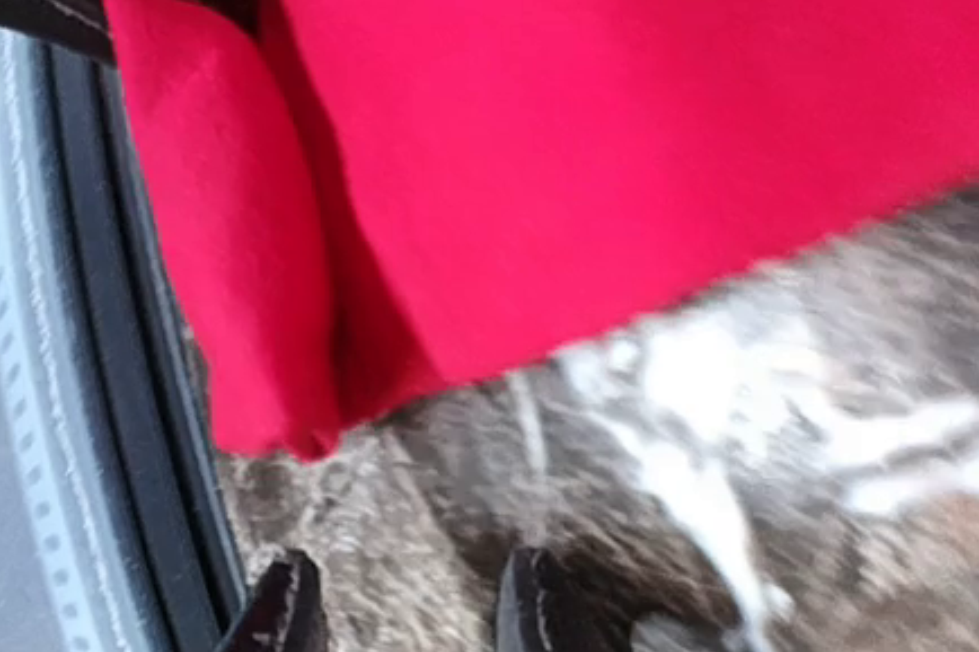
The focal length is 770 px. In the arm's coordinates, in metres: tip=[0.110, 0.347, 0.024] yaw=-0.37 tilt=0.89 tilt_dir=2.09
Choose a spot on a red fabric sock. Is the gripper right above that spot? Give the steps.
Red fabric sock: pixel (612, 37)
Going straight down, the gripper lands at: (514, 546)
Offset right in the picture ~ 0.016 m
Offset up in the picture ~ 0.058 m
Picture right, in the arm's axes = (cos(yaw), sin(yaw)) = (cos(-0.37), sin(-0.37)) = (0.932, -0.362)
Picture up, in the arm's axes = (-sin(yaw), cos(yaw)) = (0.362, 0.932)
Move = offset right * picture right + offset up * picture up = 0.016 * (0.932, -0.362) + 0.058 * (0.362, 0.932) = (0.036, 0.048) m
New position = tip + move = (0.110, 0.347) + (0.036, 0.048) = (0.146, 0.395) m
Length of the move = sqrt(0.036**2 + 0.048**2) = 0.060 m
Lined up (within 0.02 m)? 0.060 >= 0.02, so no
